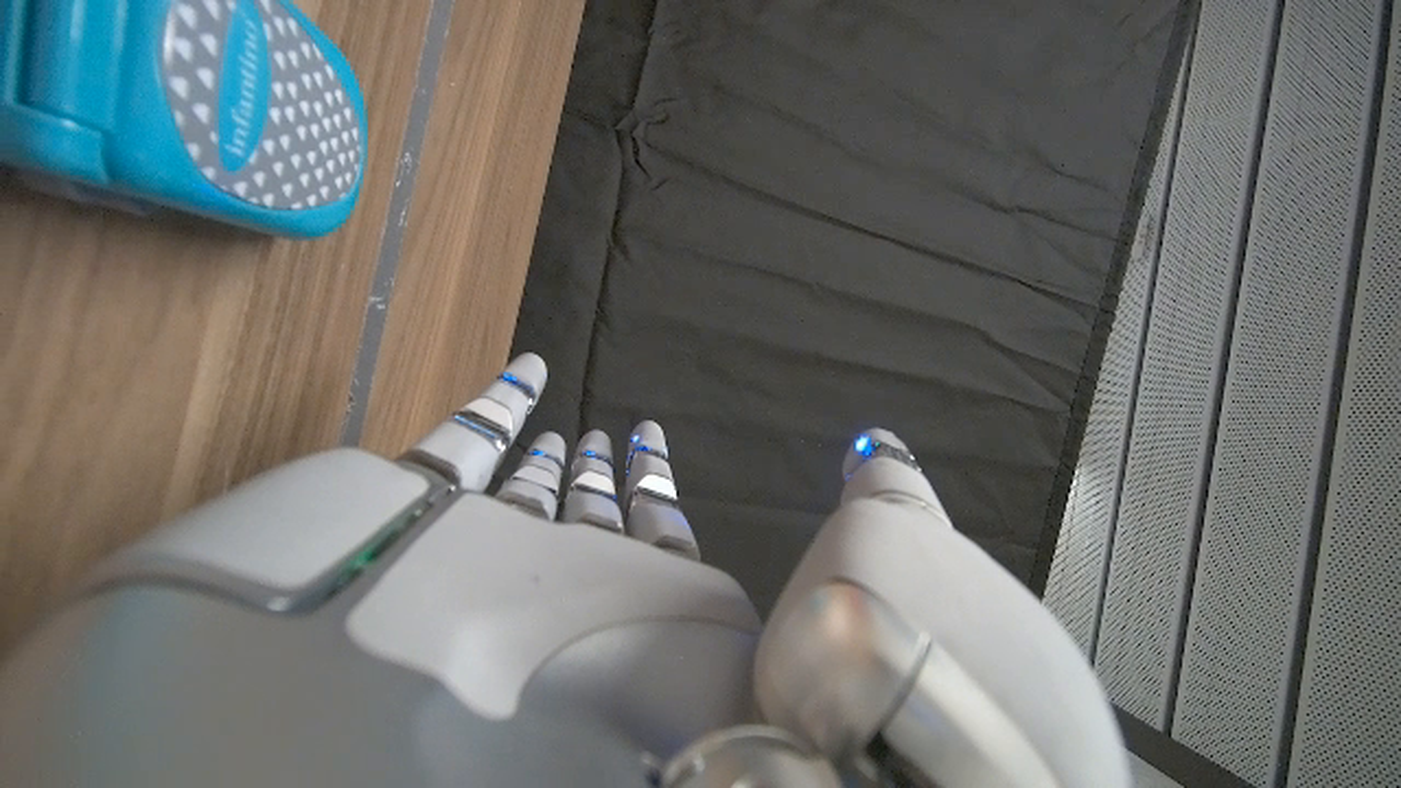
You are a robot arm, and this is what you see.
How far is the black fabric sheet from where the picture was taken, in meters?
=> 0.647 m
